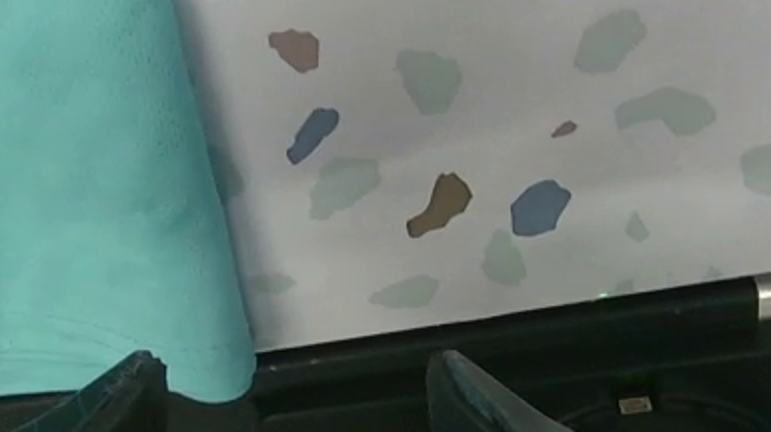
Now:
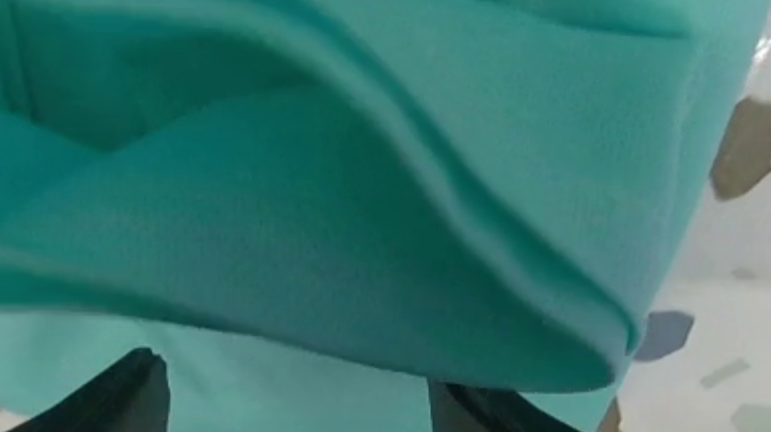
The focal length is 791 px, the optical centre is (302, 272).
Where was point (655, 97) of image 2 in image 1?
moved
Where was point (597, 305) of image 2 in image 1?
moved
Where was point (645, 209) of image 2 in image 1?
moved
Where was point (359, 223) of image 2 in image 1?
out of view
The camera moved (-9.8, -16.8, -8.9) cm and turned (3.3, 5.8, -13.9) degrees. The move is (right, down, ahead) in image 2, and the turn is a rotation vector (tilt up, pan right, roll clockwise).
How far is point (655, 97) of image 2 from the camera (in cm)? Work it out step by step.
Same point in image 1: it moved, so can't triangulate
Depth ≈ 11.5 cm
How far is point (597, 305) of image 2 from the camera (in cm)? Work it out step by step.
Same point in image 1: it moved, so can't triangulate
Depth ≈ 10.2 cm
